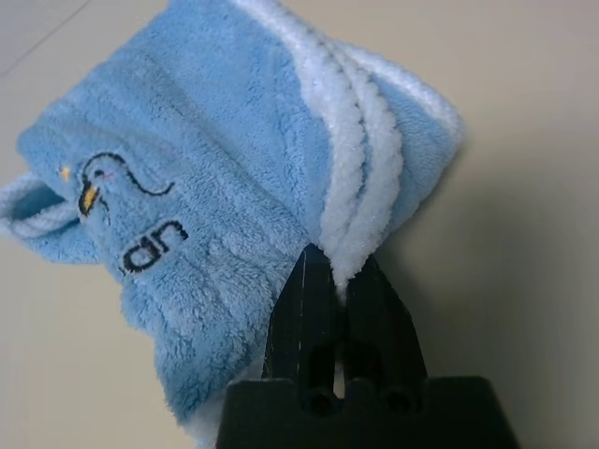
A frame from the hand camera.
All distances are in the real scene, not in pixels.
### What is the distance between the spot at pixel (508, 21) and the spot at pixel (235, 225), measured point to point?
0.129 m

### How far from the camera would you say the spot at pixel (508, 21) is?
0.140 m

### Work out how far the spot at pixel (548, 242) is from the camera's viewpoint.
0.104 m

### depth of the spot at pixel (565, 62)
0.124 m

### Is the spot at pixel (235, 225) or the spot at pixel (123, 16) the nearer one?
the spot at pixel (235, 225)

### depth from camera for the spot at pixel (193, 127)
0.142 m

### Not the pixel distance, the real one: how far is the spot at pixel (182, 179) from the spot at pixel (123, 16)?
0.215 m

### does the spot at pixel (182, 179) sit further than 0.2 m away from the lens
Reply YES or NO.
NO

